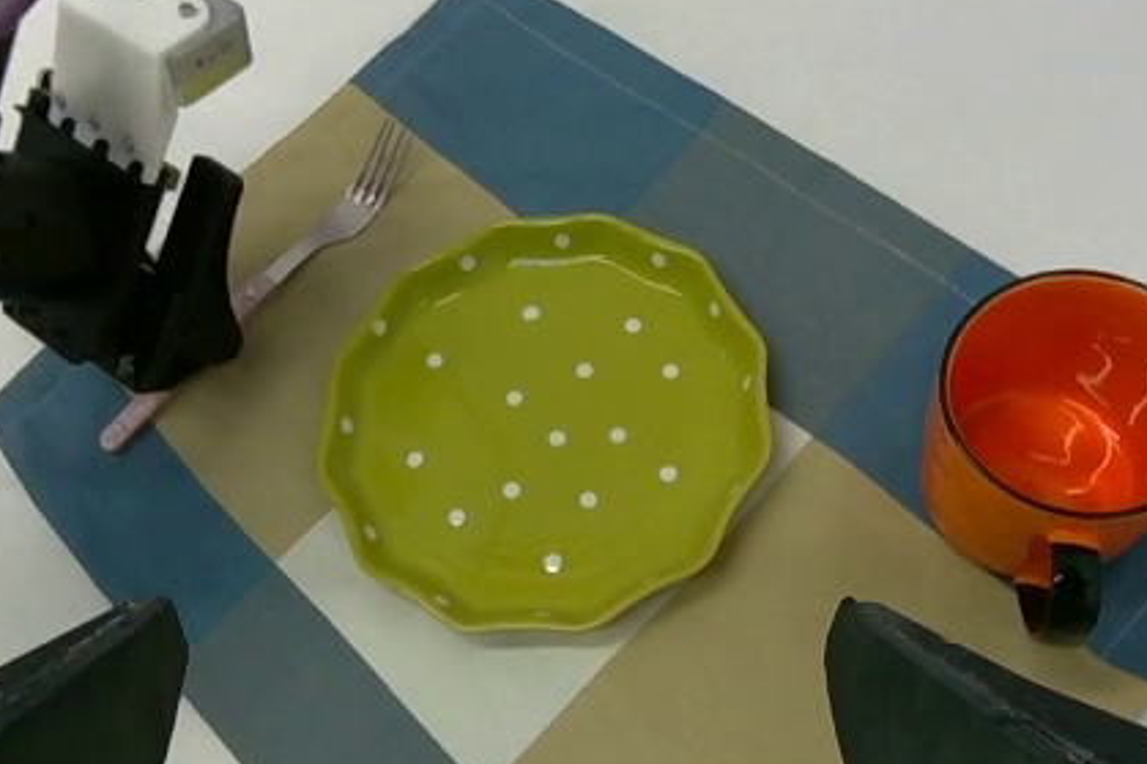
1. For a person standing where the camera is and facing the same way, which hand, left or right, is nearer to the orange cup?
right
2. Is it true that the orange cup is anywhere but the right half of the image?
no
